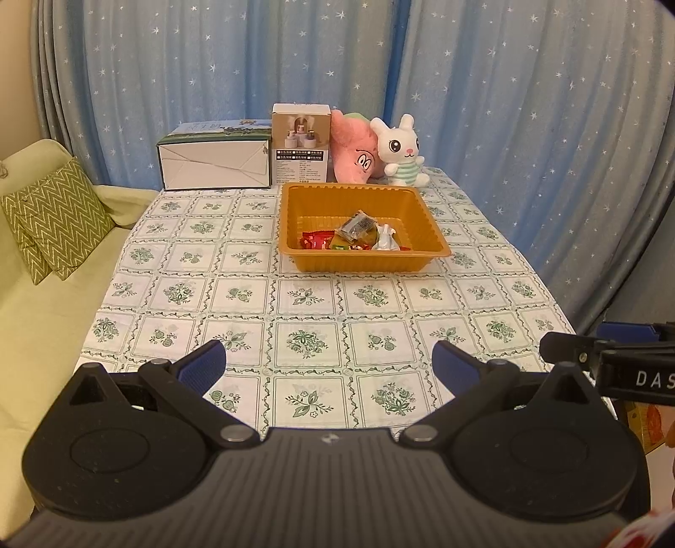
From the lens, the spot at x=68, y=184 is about 88.2 centimetres away.
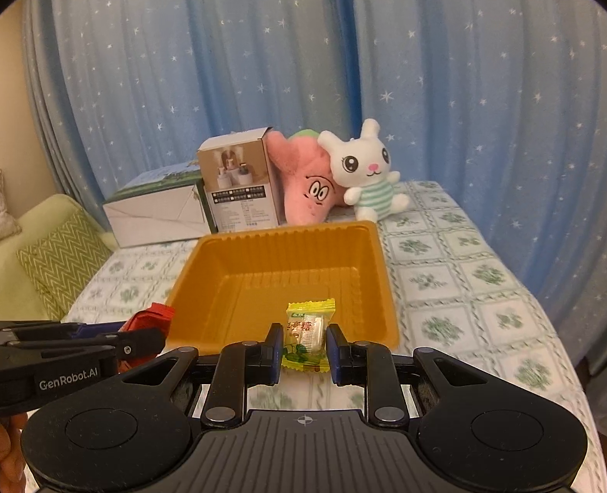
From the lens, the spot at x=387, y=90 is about 57.0 centimetres away.
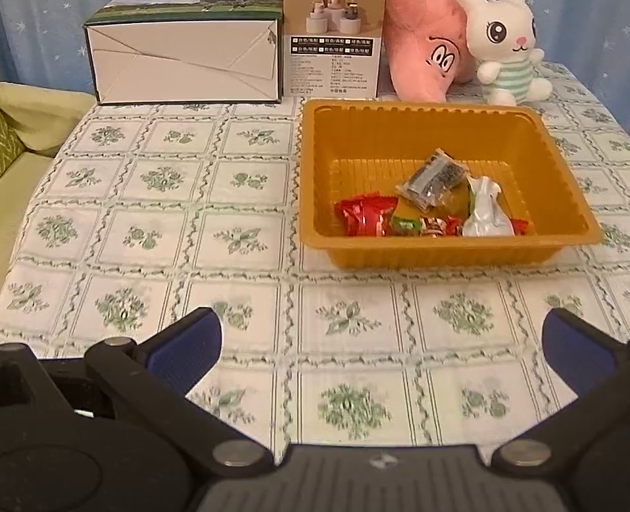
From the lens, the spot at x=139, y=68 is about 60.0 centimetres away.
